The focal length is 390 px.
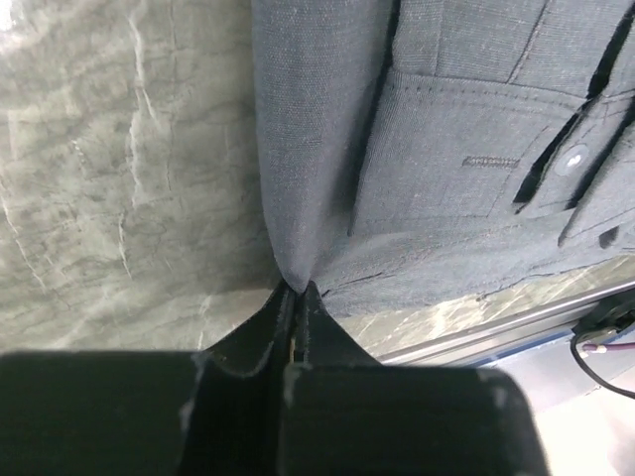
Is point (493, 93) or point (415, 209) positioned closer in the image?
point (493, 93)

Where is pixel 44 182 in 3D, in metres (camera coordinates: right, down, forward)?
(-0.063, -0.013, 0.090)

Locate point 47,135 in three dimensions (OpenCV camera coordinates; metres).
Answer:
(-0.058, -0.023, 0.082)

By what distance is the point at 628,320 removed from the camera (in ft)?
1.15

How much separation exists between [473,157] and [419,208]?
2.2 centimetres

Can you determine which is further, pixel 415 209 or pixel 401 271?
pixel 401 271

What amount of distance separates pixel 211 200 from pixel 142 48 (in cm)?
4.3

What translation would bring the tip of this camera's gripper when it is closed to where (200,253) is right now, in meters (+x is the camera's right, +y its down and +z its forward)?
(-0.031, -0.014, -0.025)

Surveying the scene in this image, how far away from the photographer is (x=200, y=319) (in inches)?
5.93

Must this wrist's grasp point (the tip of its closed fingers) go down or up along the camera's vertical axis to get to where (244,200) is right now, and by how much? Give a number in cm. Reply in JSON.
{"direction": "up", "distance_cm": 2.9}

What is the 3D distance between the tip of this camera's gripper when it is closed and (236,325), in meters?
0.04

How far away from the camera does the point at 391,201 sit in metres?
0.12

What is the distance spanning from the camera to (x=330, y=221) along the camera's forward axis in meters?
0.13

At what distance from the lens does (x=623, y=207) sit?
0.524ft

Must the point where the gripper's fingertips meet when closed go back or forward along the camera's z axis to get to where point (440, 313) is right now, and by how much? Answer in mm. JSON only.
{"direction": "forward", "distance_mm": 76}

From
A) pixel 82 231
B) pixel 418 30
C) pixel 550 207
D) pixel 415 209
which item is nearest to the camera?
pixel 418 30

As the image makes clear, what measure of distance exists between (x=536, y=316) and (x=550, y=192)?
189mm

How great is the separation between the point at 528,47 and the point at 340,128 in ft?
0.16

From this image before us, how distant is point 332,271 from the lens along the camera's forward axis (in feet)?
0.49

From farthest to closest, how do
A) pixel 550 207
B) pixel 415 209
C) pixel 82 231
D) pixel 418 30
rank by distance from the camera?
pixel 550 207
pixel 415 209
pixel 82 231
pixel 418 30

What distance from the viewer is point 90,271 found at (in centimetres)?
11.4

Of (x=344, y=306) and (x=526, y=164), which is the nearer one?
(x=526, y=164)

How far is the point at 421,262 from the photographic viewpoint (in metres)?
0.17

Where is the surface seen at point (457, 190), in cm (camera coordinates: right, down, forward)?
(4.4, -1.6, 12.2)

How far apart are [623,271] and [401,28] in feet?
0.97

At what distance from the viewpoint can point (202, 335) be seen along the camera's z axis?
15.9 centimetres
